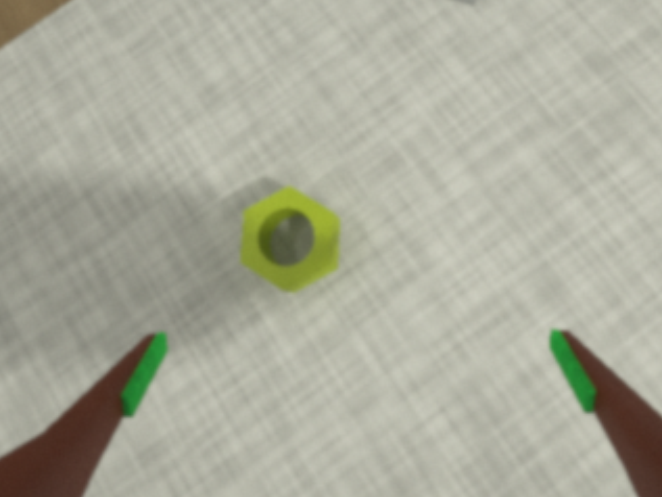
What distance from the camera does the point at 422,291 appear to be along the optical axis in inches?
10.91

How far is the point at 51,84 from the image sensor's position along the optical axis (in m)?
0.32

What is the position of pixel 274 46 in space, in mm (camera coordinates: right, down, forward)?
(-27, -99, 303)

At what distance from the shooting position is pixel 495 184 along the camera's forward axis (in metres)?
0.28

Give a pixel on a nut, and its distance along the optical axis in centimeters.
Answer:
(266, 226), 27.9 centimeters

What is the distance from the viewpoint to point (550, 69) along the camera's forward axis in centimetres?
27.7

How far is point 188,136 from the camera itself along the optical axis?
0.30 metres

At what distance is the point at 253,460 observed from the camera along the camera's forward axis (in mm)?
282

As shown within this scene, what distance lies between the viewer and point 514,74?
0.28 metres

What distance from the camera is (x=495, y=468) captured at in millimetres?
264
